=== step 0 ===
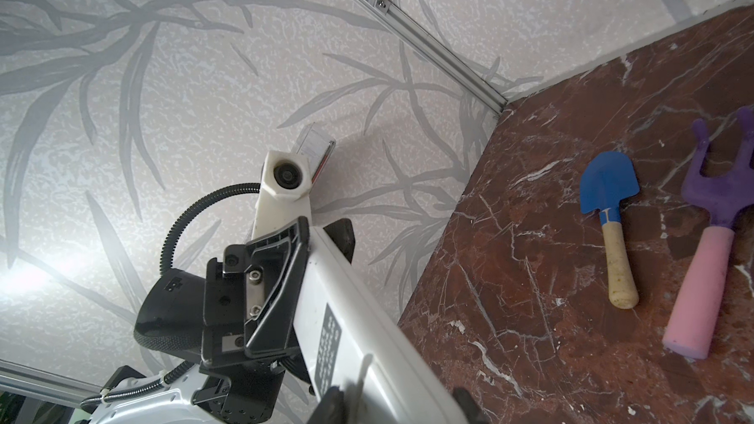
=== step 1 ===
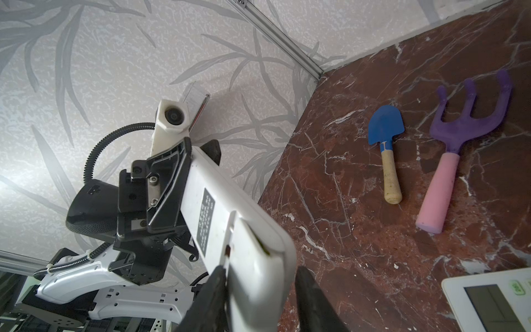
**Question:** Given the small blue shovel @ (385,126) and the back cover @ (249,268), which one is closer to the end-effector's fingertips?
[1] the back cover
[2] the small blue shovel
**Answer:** 1

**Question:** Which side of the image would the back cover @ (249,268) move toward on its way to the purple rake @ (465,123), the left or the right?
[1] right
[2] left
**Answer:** 1

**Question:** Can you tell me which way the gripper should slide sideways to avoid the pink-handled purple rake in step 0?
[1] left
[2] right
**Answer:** 1

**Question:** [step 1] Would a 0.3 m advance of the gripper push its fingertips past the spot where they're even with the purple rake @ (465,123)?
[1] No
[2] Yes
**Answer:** 2

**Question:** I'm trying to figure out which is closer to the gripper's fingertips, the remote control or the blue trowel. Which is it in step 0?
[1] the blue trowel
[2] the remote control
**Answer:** 2

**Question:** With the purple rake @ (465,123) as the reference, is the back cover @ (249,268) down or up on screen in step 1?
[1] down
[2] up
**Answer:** 1

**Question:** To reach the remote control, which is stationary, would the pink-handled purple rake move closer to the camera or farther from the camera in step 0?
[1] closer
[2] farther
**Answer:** 1

